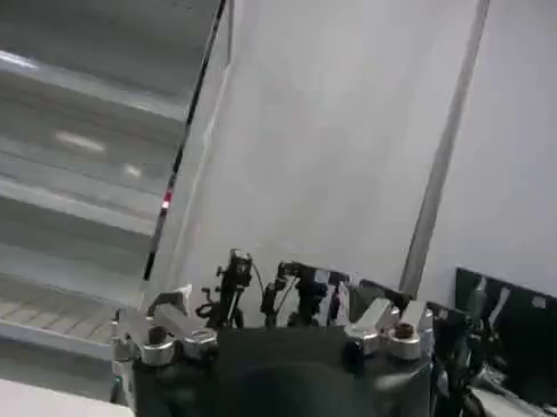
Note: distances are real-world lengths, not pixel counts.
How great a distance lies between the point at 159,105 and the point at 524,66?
5.885ft

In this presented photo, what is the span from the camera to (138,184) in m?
1.333

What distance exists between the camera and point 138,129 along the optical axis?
128.0 centimetres

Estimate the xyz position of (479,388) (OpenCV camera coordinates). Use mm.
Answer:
(763, 685, 1433)

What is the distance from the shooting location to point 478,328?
1.459 meters

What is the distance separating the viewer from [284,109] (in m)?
1.624

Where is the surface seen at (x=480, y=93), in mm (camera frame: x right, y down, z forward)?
(967, -552, 1829)

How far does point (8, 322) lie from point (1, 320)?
0.019 meters

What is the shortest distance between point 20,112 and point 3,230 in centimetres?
43.0

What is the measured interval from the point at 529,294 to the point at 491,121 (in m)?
0.849

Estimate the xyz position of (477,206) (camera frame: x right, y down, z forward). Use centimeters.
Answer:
(95.9, -0.8, 184.1)

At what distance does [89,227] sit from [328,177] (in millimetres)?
1005

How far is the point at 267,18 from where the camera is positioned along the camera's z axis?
5.255ft

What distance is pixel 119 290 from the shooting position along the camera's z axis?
4.376 ft

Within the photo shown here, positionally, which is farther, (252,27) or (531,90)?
(531,90)

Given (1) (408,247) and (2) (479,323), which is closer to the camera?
(2) (479,323)

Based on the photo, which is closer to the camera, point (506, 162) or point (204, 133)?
point (204, 133)

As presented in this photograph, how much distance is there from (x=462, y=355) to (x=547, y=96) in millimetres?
1403

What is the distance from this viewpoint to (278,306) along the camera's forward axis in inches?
49.43

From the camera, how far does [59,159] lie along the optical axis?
1.292 metres

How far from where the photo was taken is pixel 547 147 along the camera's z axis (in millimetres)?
1911
